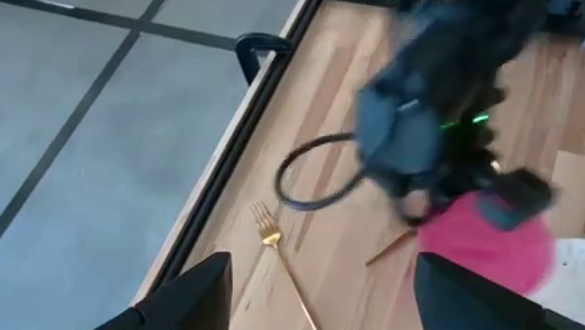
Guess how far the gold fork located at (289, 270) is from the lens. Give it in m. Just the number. 0.558
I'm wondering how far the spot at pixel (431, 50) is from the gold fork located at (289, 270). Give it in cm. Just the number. 35.7
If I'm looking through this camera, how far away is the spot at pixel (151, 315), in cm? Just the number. 6.8
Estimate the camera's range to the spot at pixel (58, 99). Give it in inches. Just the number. 85.5
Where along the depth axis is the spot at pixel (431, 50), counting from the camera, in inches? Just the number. 11.2
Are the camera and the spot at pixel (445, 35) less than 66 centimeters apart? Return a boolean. True
